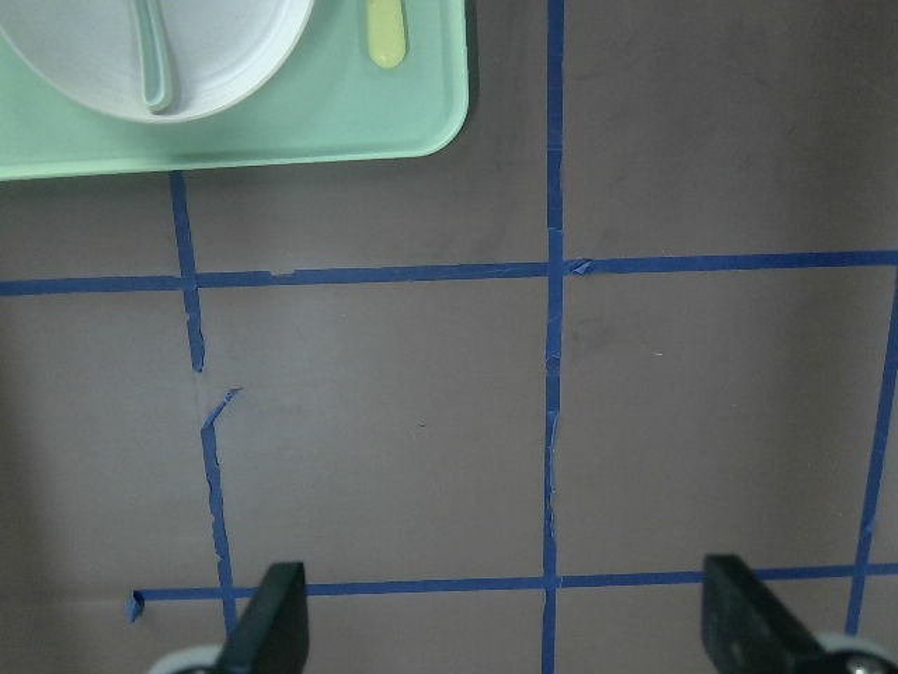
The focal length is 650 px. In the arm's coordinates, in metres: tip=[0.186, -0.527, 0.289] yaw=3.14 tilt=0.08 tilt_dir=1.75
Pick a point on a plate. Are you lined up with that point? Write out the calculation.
Plate: pixel (229, 45)
Going straight down, the gripper lands at: (466, 346)
Offset right in the image: about -0.139 m
Offset up in the image: about 0.194 m
Image right, in the arm's axes = (cos(yaw), sin(yaw)) = (cos(3.14), sin(3.14)) = (-1.000, 0.002)
Image up, in the arm's axes = (-sin(yaw), cos(yaw)) = (-0.002, -1.000)
Move = offset right * image right + offset up * image up = -0.139 * (-1.000, 0.002) + 0.194 * (-0.002, -1.000) = (0.139, -0.194) m
Target = tip + move = (0.186, -0.527) + (0.139, -0.194) = (0.325, -0.721) m
Distance to move = sqrt(0.139^2 + (-0.194)^2) = 0.239 m
Lined up (within 0.02 m)? 0.239 >= 0.02, so no
